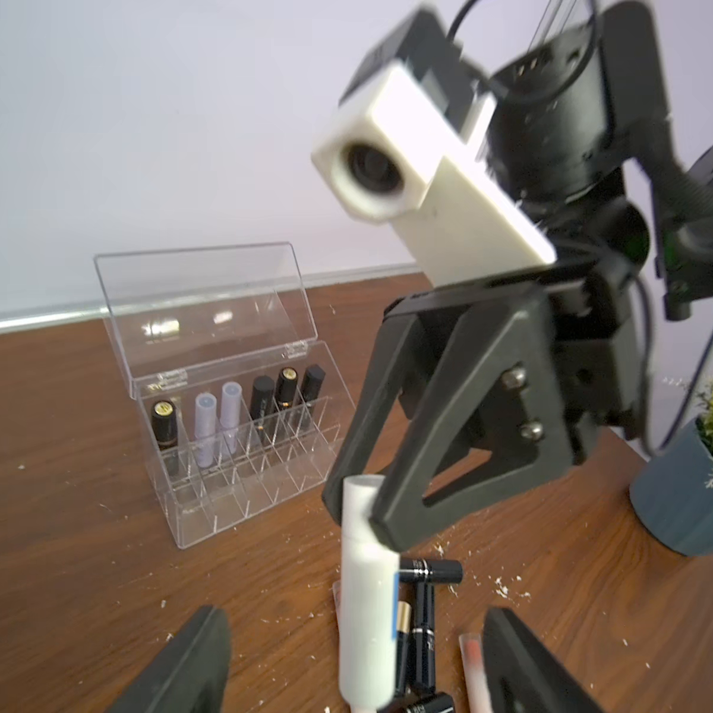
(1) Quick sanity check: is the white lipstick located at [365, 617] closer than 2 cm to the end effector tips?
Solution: Nope.
